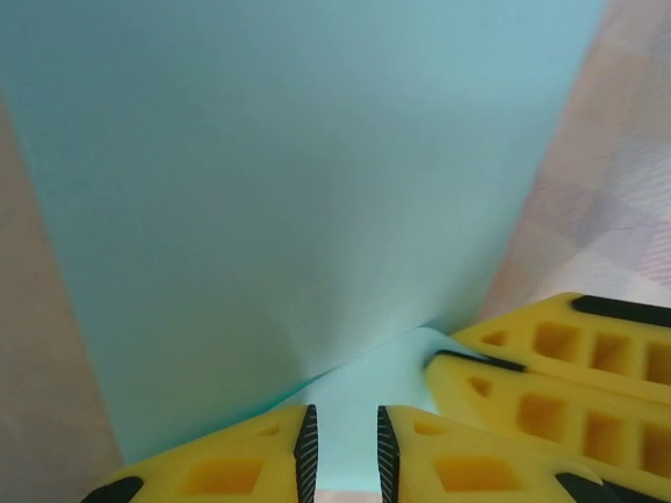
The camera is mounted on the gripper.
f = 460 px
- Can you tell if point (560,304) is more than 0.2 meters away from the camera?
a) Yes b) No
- b)
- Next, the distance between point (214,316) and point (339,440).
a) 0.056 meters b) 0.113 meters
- a)
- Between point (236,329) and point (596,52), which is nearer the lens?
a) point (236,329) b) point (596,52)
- a)
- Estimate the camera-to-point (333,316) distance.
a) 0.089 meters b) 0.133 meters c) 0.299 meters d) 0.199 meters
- a)
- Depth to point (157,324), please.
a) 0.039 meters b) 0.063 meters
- b)
